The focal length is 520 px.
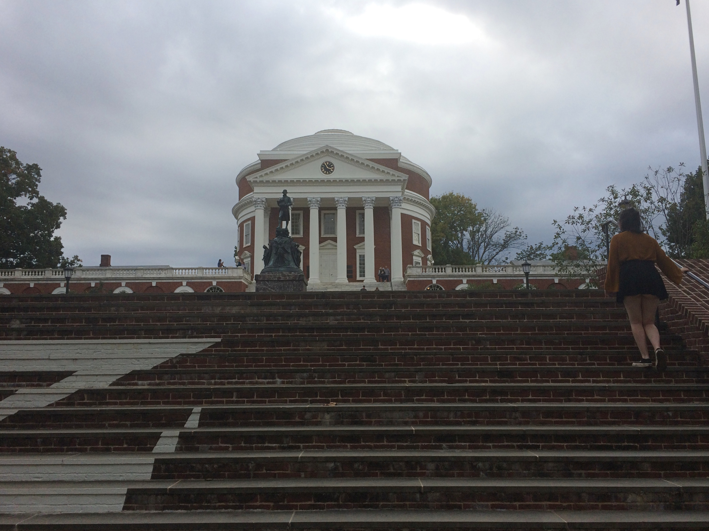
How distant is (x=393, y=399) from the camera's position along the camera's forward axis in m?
6.79

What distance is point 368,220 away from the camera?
42.0m

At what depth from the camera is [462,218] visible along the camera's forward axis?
60688 millimetres

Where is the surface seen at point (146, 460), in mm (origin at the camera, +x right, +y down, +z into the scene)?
(-2269, 2132, 5629)

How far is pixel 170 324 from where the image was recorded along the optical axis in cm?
913

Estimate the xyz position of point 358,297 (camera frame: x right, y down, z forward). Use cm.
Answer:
(8, 68, 1074)

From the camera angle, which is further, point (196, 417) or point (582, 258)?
point (582, 258)

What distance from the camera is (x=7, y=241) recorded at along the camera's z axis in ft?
137

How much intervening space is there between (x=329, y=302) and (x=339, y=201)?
32728 millimetres

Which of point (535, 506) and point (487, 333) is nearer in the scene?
point (535, 506)

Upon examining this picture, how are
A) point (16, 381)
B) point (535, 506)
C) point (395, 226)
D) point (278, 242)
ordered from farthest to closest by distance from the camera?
point (395, 226) > point (278, 242) > point (16, 381) > point (535, 506)

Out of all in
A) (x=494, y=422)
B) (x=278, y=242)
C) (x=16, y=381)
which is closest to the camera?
(x=494, y=422)

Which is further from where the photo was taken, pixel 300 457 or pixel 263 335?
pixel 263 335

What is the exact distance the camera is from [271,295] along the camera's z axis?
1077 cm

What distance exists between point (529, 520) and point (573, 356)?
3.76 m

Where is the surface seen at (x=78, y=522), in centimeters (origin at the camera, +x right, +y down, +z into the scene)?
(-254, 237, 475)

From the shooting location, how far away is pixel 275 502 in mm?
5012

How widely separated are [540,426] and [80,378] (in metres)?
6.52

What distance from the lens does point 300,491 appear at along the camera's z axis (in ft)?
16.5

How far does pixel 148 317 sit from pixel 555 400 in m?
6.94

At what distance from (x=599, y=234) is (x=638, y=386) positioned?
12.4 meters

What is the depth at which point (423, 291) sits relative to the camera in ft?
35.3

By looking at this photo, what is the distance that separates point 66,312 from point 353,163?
113 feet
